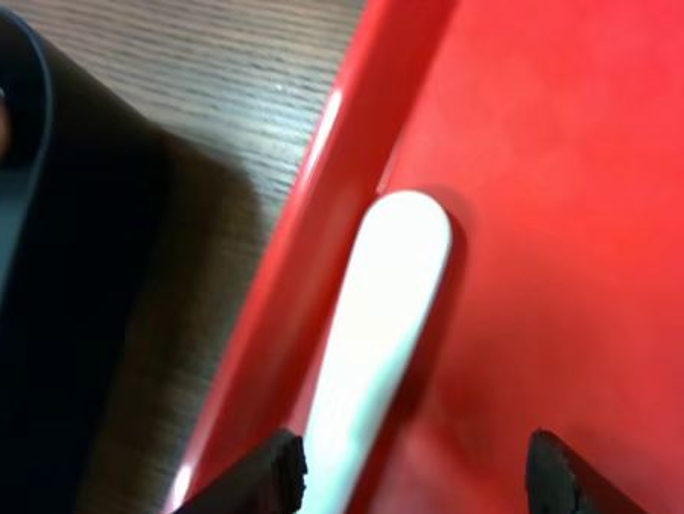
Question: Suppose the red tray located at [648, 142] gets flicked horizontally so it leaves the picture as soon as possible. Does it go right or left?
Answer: right

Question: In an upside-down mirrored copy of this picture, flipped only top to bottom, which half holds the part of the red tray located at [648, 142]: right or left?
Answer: right

